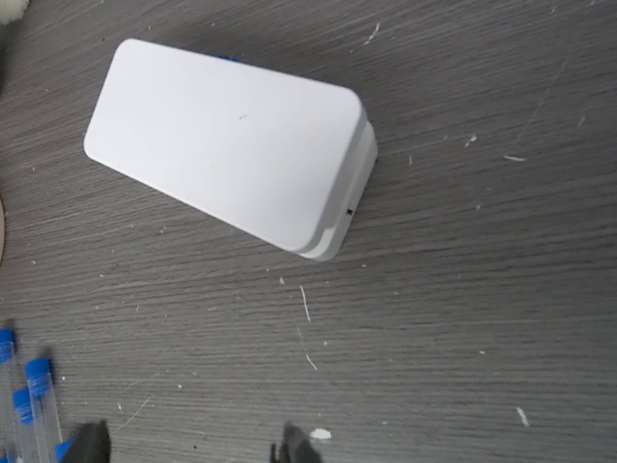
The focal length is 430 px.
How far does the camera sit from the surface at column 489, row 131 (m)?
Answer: 0.214 m or so.
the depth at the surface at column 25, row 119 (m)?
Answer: About 0.305 m.
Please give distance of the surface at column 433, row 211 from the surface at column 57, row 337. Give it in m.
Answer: About 0.244 m.
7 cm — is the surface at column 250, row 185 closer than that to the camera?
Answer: no
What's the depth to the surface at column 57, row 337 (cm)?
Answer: 26.8 cm, roughly.
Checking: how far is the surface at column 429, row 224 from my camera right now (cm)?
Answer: Its depth is about 21.7 cm.
